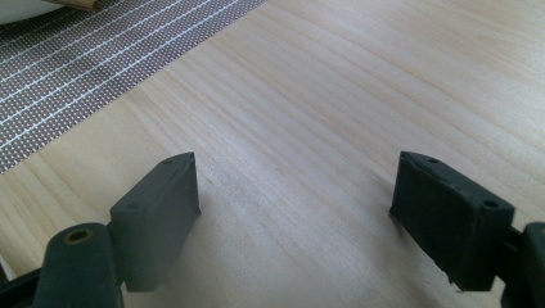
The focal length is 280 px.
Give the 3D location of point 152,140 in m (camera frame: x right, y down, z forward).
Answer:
(-0.051, -0.005, 0.119)

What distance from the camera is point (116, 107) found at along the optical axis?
127 mm

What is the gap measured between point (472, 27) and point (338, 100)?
0.316 ft

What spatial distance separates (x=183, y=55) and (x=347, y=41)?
3.42 inches

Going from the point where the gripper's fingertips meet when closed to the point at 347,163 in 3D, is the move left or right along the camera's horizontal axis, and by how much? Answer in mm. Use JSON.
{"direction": "right", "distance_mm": 22}

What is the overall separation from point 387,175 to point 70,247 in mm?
102

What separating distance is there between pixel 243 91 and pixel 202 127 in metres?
0.027

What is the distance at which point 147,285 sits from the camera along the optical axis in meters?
0.063

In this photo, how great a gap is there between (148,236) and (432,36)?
0.548 ft

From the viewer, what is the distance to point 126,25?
6.14 inches

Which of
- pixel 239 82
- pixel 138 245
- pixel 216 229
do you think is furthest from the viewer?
pixel 239 82

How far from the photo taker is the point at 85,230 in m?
0.055

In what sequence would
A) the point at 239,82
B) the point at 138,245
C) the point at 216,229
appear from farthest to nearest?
1. the point at 239,82
2. the point at 216,229
3. the point at 138,245

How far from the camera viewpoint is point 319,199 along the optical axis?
10.6 centimetres

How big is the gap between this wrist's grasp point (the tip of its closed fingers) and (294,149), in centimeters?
0.9

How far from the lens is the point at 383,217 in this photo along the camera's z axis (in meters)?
0.102

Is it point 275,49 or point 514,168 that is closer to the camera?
point 514,168

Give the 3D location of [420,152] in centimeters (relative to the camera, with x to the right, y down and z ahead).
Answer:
(6.2, 0.0, 11.5)

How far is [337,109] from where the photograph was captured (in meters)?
0.126

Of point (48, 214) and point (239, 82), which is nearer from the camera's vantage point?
point (48, 214)

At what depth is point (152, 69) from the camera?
0.139 meters

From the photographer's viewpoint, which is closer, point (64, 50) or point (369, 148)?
point (369, 148)

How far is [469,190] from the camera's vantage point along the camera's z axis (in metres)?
0.067

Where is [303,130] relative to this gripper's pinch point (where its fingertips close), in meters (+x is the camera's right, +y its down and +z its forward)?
(0.005, -0.016, 0.009)

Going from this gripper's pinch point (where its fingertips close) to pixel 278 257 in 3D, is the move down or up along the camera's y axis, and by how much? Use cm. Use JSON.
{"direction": "down", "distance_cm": 2.9}

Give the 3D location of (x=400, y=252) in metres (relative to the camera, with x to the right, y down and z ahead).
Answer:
(0.044, 0.034, 0.096)
